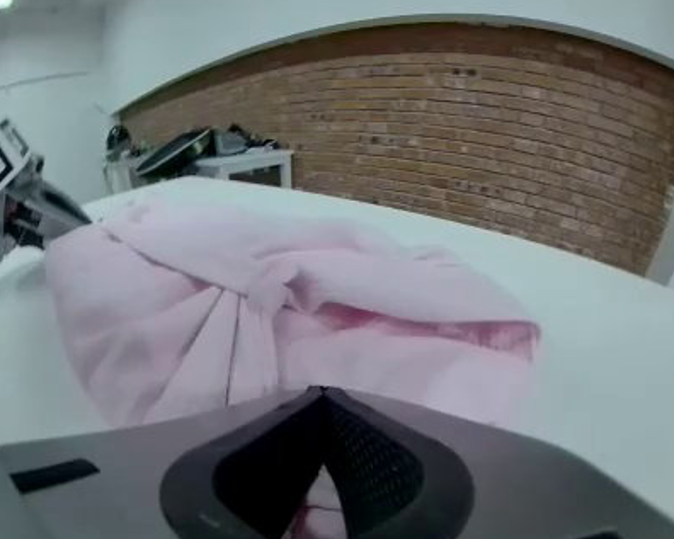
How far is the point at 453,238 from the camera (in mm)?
305

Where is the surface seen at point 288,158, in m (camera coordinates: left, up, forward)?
(0.308, 0.712, 1.550)

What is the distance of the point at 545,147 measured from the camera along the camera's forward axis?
887mm

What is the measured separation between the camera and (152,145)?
246.2 cm

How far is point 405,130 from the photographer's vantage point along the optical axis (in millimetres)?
1177

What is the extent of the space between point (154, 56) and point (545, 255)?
3.18 meters

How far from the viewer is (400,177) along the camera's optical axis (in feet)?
4.26

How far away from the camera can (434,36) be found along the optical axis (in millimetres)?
899

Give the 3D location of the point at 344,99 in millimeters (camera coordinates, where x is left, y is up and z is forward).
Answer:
(-49, 933, 1253)

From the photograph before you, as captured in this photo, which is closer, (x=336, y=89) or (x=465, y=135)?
(x=465, y=135)

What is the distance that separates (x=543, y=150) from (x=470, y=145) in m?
0.33

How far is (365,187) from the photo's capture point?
1427mm

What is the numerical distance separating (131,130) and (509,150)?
415.4 cm

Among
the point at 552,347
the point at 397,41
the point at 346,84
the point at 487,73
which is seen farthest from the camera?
the point at 346,84

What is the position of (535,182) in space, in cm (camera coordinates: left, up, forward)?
(-90.2, 38.8, 97.4)

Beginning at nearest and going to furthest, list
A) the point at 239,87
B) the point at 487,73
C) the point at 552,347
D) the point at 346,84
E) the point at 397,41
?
the point at 552,347
the point at 487,73
the point at 397,41
the point at 346,84
the point at 239,87

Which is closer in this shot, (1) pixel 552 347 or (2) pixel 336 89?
(1) pixel 552 347

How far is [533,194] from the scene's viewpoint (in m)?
1.00

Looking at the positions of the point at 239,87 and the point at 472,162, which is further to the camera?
the point at 239,87

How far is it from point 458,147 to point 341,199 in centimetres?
97.0

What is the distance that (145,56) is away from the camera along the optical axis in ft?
5.75

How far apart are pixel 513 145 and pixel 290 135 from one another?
1264mm

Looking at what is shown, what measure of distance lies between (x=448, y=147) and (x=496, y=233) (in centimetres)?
99.7
